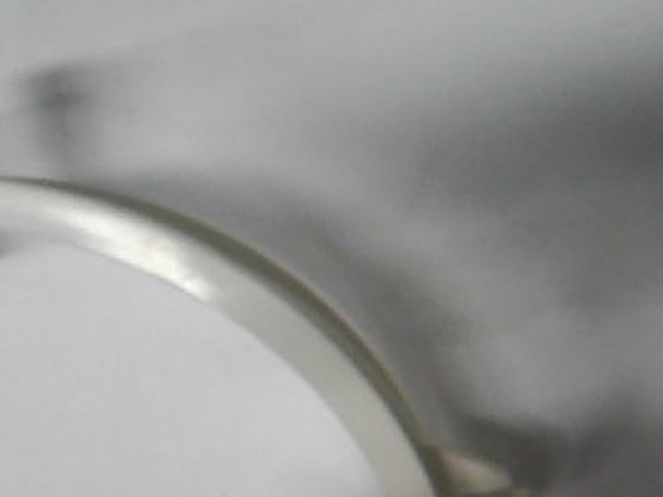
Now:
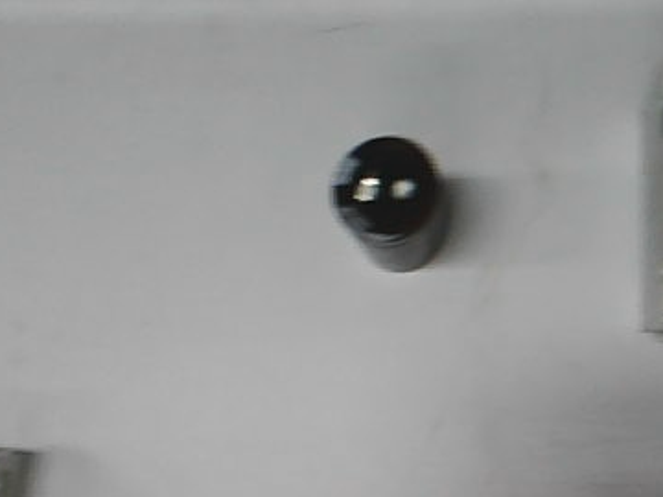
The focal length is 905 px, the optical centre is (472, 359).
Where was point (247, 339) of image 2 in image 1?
out of view
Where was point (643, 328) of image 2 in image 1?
out of view
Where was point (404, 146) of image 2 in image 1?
out of view
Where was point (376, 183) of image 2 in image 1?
out of view
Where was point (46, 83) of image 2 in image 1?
out of view
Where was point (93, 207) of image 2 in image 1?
out of view
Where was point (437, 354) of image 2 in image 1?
out of view
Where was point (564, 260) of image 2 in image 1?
out of view
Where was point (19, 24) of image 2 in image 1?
out of view
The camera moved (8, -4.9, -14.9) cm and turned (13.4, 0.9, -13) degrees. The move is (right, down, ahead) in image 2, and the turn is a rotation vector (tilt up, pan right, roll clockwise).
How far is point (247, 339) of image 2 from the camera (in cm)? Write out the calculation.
Match in image 1: out of view, so can't triangulate
Estimated depth ≈ 29.5 cm
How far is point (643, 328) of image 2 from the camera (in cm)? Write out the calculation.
Match in image 1: out of view, so can't triangulate
Estimated depth ≈ 28.5 cm
